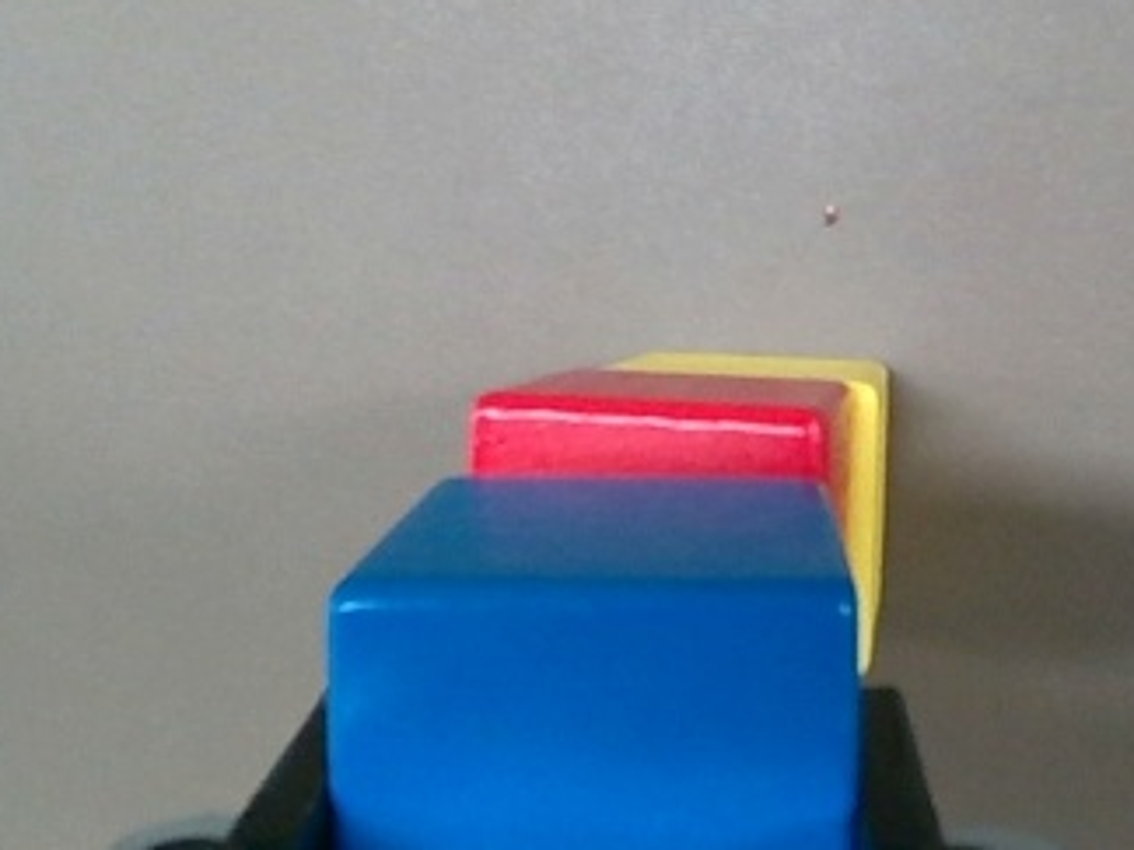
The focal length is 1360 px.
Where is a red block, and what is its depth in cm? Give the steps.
Position in the image: (600, 421)
Edge pixels: (475, 417), (842, 435)
Apparent span = √((842 − 475)² + (435 − 417)²) = 367 px
Physical span ≈ 4.8 cm
Distance = focal length × physical span ÷ apparent span = 1360 × 4.8 ÷ 367 = 17.8 cm
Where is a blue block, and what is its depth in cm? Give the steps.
Position in the image: (589, 673)
Edge pixels: (334, 781), (855, 781)
Apparent span = 855 − 334 = 521 px
Physical span ≈ 5.0 cm
Distance = focal length × physical span ÷ apparent span = 1360 × 5.0 ÷ 521 = 13.1 cm
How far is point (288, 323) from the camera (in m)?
0.30
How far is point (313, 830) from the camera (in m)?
0.13
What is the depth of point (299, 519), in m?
0.30
